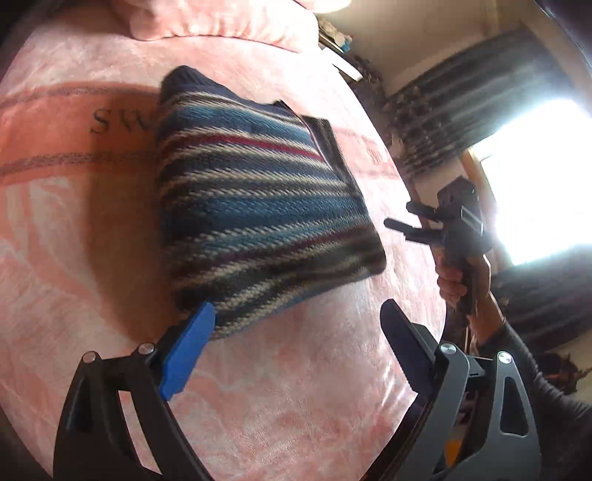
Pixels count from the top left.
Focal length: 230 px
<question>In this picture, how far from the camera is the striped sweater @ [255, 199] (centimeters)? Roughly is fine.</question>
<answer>17</answer>
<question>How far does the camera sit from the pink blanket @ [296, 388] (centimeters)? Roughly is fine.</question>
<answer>21</answer>
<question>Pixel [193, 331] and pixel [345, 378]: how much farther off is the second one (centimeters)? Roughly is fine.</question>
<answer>16</answer>
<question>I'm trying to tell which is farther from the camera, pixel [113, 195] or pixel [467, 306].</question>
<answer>pixel [467, 306]</answer>
